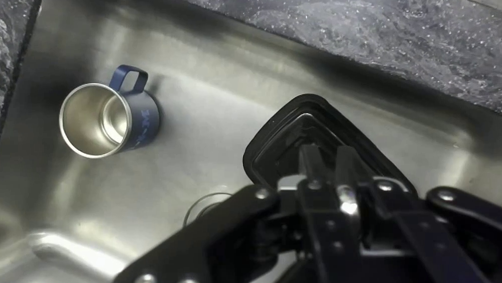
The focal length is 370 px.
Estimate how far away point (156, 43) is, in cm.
54.2
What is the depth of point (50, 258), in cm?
53.4
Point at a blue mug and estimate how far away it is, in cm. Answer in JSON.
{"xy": [109, 117], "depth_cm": 54.0}
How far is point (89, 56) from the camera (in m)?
0.524
